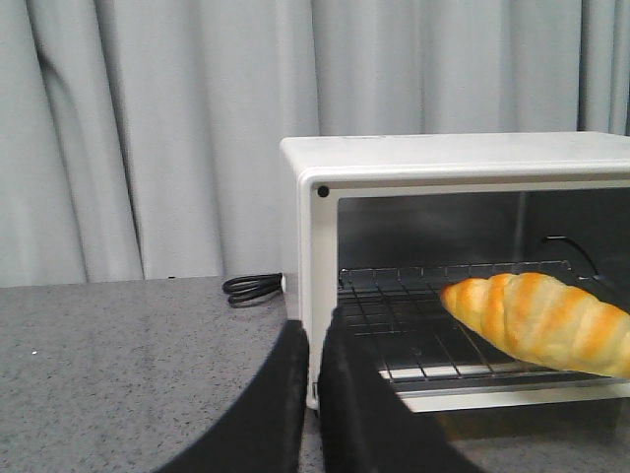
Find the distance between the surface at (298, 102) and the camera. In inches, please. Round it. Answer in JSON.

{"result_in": 25}

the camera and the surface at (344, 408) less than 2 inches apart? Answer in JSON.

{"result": false}

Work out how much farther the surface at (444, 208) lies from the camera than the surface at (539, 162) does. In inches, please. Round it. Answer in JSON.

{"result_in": 8}

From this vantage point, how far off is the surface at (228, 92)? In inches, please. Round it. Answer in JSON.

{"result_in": 25}

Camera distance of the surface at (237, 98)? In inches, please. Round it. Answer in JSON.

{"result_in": 25}

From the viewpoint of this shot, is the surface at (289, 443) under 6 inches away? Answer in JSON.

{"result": true}

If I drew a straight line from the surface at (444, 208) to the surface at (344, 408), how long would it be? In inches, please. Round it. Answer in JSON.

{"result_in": 20}

